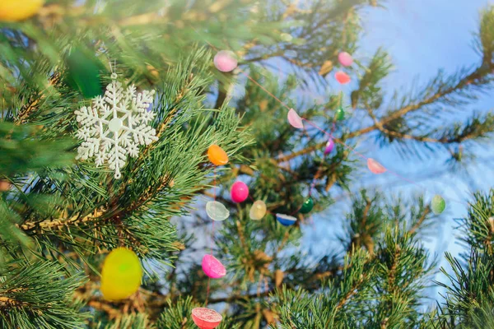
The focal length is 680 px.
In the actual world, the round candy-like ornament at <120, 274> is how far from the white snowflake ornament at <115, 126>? 15.1 centimeters
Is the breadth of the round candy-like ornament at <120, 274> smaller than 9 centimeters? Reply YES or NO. YES
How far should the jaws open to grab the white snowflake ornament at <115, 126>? 8.5 centimeters
